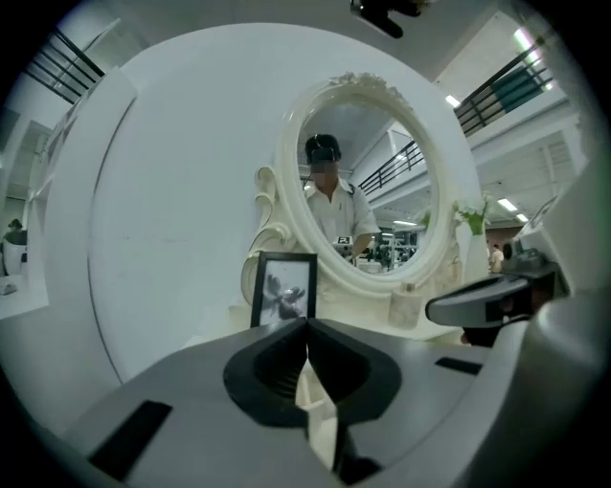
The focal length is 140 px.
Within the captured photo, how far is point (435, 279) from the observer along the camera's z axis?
0.330m

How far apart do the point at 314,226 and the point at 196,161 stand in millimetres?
377

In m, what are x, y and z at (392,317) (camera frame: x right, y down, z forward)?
(0.185, 0.157, 0.262)

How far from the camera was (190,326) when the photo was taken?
30.6cm

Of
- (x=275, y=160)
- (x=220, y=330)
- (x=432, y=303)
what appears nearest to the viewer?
(x=432, y=303)

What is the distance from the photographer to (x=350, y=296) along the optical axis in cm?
30.8

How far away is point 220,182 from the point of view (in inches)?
12.20

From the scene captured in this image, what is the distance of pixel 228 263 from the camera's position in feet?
1.001

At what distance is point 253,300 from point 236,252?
12.1 cm

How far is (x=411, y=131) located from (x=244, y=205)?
0.610 metres

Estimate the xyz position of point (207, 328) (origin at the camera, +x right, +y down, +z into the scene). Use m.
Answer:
(-0.257, 0.222, 0.303)

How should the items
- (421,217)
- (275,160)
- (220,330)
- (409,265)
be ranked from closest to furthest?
(220,330) → (275,160) → (409,265) → (421,217)

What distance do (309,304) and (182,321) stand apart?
38.0 centimetres

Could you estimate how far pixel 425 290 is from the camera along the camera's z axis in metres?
0.326

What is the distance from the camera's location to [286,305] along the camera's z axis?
24.4 cm

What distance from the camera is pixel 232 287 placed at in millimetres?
301

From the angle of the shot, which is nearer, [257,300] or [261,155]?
[257,300]

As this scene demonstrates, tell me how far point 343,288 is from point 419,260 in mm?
241

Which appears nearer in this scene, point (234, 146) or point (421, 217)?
point (234, 146)

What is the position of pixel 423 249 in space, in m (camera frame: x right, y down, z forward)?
(0.348, 0.015, 0.357)

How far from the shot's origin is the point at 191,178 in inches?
12.41

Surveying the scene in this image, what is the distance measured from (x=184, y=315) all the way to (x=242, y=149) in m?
0.473
